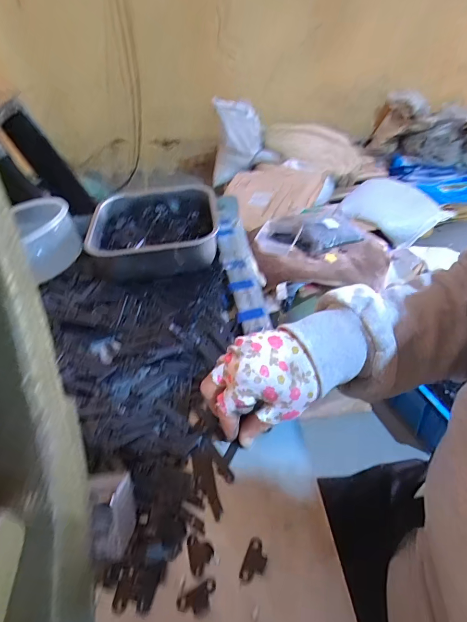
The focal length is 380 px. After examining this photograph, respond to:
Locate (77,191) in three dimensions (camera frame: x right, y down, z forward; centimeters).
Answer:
(-70.3, -53.9, 168.8)

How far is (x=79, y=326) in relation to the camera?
462 millimetres

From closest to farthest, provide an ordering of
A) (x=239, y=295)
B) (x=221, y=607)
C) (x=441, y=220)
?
(x=221, y=607) → (x=239, y=295) → (x=441, y=220)

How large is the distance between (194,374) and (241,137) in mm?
2204

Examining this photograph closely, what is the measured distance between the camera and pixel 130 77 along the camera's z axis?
2137 millimetres

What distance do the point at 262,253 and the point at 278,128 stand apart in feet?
5.076

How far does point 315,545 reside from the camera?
282mm

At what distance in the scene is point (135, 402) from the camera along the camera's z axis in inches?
14.86

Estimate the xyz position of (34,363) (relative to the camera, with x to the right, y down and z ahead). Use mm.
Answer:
(-55, 15, 104)

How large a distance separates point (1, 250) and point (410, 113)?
114.09 inches

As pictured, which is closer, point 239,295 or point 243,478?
point 243,478

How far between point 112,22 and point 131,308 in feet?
7.101

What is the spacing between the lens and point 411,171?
231.8 cm

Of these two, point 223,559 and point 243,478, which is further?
point 243,478

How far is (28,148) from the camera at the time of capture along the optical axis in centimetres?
153.7

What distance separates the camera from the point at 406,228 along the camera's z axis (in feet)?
6.177

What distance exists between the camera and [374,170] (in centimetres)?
230.2

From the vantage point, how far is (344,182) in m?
2.157

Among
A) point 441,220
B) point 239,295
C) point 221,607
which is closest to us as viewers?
point 221,607

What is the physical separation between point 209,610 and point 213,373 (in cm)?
16.7

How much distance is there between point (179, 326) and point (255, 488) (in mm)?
204

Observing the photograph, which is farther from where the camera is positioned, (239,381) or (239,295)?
(239,295)

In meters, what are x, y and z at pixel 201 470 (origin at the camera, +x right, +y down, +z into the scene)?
(-0.028, 0.140, 0.330)
